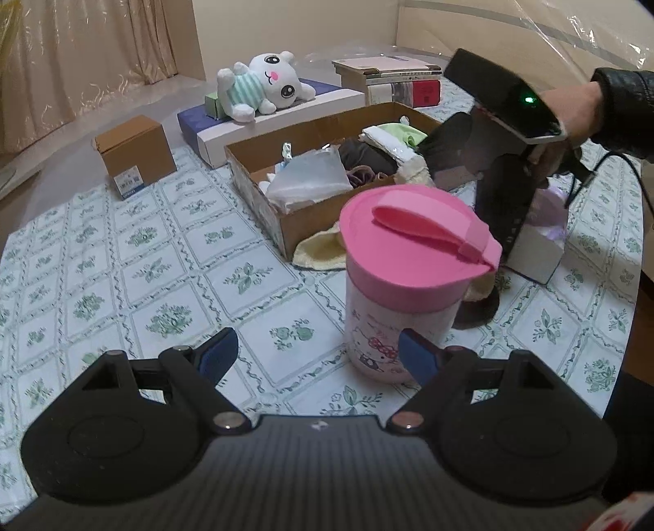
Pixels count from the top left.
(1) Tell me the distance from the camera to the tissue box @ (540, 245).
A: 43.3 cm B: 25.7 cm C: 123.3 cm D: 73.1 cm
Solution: B: 25.7 cm
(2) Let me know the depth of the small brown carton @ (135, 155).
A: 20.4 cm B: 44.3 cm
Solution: B: 44.3 cm
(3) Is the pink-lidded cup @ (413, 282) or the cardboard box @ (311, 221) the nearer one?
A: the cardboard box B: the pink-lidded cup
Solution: B: the pink-lidded cup
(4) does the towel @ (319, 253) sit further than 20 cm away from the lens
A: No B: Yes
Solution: B: Yes
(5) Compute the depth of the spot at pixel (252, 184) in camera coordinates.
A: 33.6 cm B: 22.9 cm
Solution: A: 33.6 cm
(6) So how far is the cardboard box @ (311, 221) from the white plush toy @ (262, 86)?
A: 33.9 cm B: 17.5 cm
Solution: A: 33.9 cm
